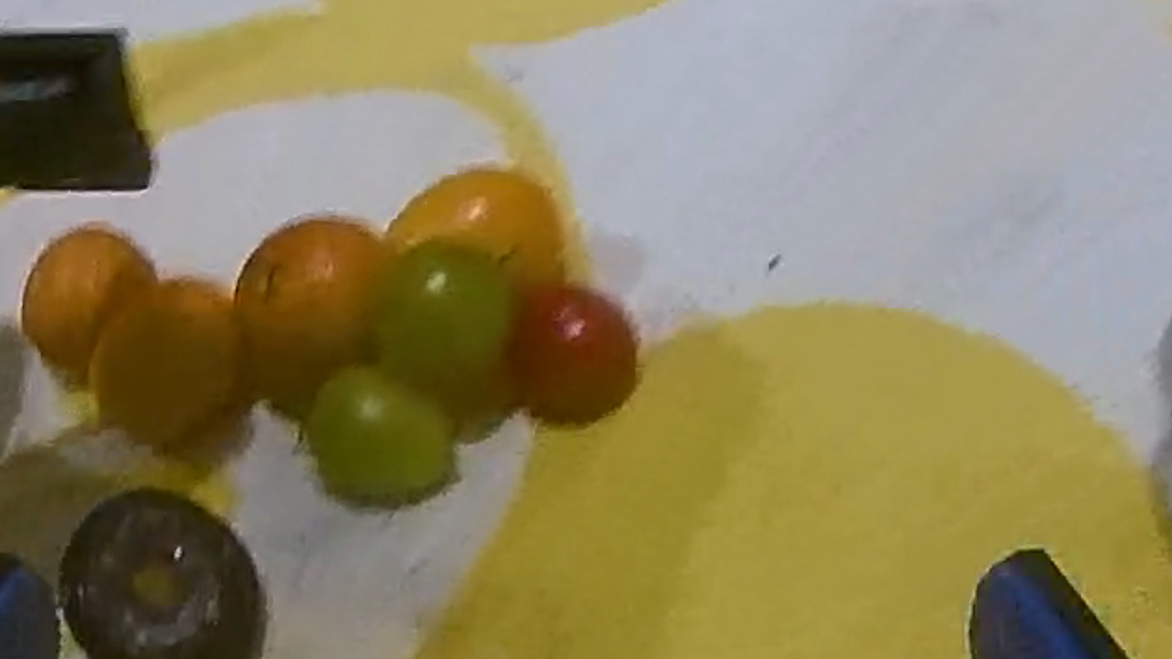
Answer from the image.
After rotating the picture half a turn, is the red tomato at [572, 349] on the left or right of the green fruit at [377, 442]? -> Left
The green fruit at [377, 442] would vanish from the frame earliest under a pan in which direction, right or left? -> Right
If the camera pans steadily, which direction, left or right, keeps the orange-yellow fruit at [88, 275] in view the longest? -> Left
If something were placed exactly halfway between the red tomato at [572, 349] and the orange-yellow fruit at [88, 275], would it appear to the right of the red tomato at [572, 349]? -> No
